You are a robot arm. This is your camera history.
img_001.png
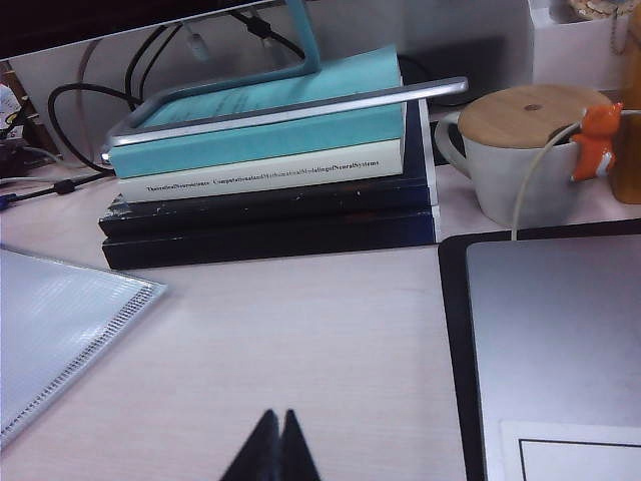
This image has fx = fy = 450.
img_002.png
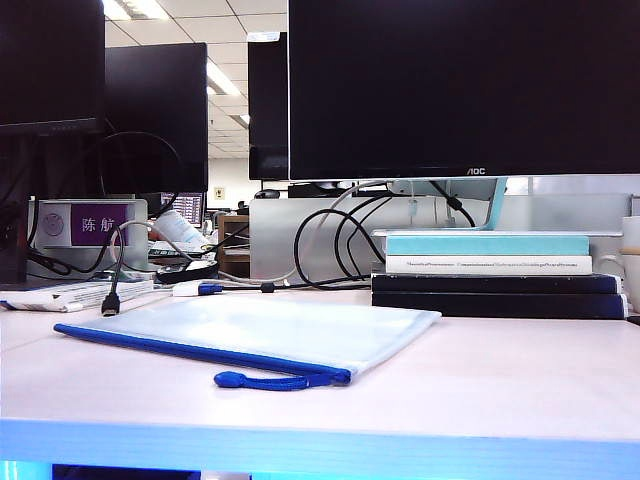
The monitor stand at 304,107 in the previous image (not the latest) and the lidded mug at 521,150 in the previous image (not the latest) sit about 17 centimeters from each other.
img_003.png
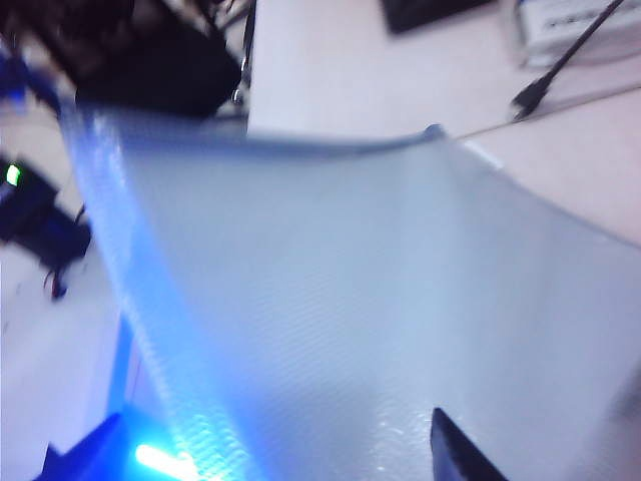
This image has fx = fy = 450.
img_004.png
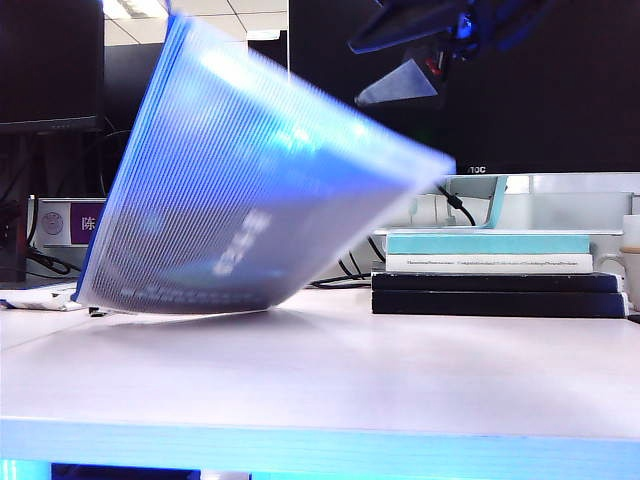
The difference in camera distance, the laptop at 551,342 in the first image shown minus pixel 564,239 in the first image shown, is -6 centimeters.
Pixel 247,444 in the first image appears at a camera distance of 8 centimeters.
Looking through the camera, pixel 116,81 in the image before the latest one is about 148 centimeters away.
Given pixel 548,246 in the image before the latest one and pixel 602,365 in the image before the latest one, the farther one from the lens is pixel 548,246 in the image before the latest one.
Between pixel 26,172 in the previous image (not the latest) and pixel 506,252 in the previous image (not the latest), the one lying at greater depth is pixel 26,172 in the previous image (not the latest).
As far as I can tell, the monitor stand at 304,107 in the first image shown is 37 centimeters from the camera.
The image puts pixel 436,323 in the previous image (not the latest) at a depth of 33 centimeters.
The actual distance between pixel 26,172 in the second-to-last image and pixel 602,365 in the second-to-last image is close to 52 centimeters.
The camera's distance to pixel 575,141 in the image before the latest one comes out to 40 centimeters.
